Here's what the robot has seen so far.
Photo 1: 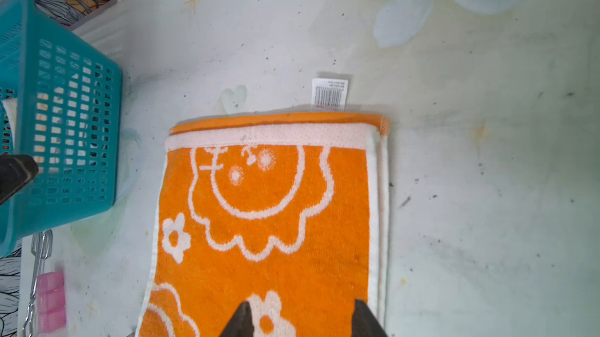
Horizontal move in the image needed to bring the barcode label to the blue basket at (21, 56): left.
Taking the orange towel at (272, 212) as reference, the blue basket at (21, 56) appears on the left side in the photo.
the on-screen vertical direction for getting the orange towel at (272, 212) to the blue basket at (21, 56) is up
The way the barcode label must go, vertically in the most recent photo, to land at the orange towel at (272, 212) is down.
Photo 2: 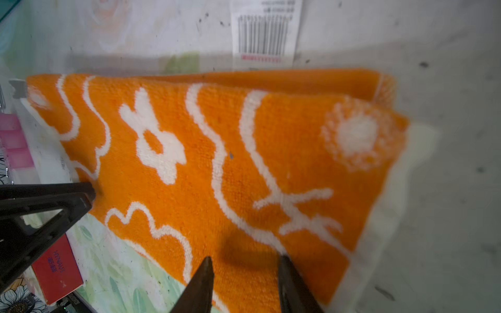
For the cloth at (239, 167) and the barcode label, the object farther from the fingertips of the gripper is the barcode label.
